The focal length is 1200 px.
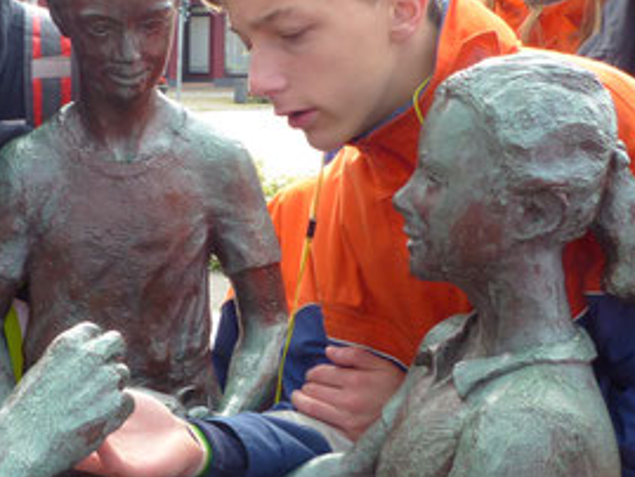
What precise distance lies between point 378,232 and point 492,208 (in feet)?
1.84

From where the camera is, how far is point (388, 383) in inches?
90.6

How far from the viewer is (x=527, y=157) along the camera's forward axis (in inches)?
68.8

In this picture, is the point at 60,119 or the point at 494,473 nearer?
the point at 494,473

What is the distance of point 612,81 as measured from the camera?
199 centimetres

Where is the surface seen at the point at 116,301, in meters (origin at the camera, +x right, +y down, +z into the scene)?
(-0.39, 0.12, 2.29)

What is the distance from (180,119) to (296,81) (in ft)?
0.97

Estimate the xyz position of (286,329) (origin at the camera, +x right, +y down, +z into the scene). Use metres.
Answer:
(-0.06, 0.19, 2.47)

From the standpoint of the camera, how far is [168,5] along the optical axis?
2185mm

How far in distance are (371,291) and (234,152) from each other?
386mm

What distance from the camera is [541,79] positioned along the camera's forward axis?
70.1 inches

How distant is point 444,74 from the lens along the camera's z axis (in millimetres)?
2210

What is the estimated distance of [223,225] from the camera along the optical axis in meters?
2.39

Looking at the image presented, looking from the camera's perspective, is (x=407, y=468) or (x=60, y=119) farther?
(x=60, y=119)

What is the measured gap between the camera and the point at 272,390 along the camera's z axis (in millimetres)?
2463

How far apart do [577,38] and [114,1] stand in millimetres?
1666

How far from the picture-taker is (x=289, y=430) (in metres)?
2.17

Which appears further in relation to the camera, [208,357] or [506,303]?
[208,357]

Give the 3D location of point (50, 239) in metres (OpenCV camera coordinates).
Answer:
(-0.51, 0.00, 2.26)

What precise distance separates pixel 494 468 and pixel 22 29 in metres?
1.40

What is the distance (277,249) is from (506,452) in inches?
33.5
